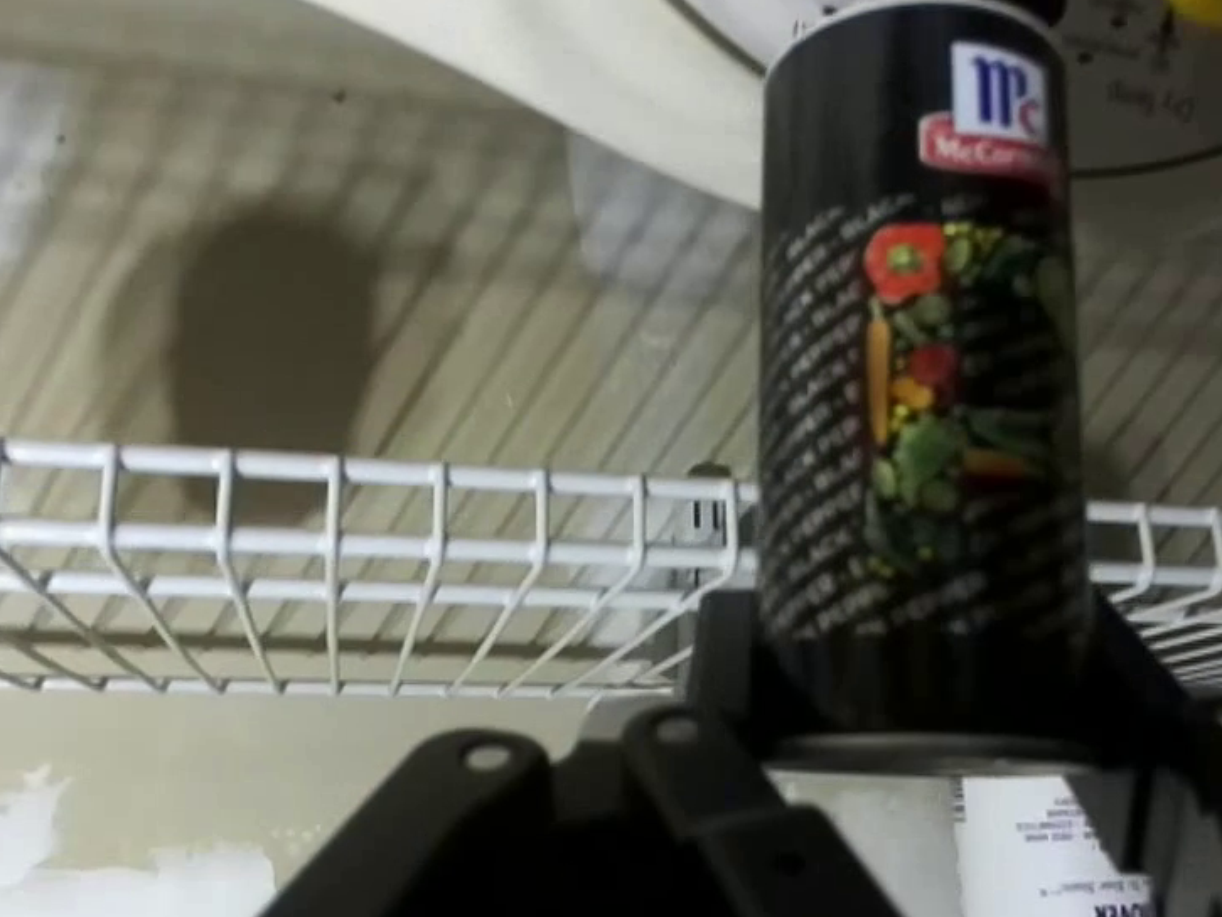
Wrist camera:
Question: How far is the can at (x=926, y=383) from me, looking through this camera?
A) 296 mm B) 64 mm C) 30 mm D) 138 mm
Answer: D

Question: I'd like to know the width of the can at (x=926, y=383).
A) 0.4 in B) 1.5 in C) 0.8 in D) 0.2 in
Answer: B

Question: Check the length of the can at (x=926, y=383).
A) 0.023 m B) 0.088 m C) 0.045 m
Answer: B

